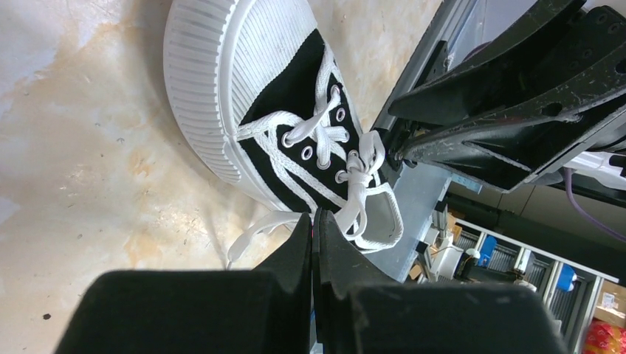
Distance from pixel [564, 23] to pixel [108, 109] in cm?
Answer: 24.7 centimeters
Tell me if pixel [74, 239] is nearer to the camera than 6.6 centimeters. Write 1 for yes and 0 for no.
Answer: 0
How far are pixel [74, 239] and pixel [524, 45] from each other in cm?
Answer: 26.4 centimeters
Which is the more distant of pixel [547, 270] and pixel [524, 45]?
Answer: Pixel [547, 270]
